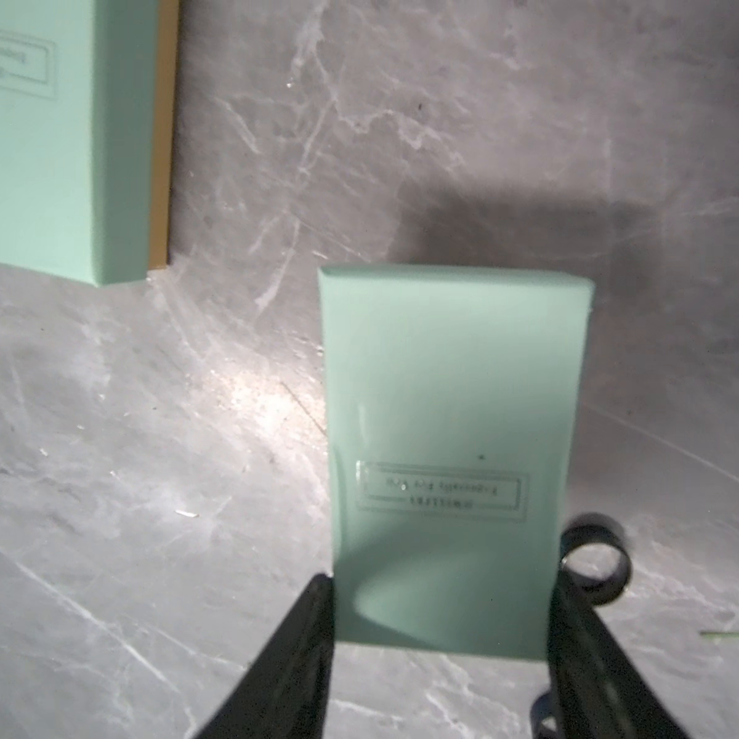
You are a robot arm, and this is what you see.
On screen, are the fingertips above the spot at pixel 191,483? No
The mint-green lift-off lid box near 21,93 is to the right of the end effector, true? No
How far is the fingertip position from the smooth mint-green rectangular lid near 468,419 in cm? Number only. 4.5
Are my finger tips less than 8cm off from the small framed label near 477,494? Yes
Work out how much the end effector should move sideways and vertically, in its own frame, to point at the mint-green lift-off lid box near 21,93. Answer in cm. 8.3 left and 9.5 up
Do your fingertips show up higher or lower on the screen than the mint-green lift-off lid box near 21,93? Lower
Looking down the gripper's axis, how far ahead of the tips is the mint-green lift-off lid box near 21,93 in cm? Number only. 3.4
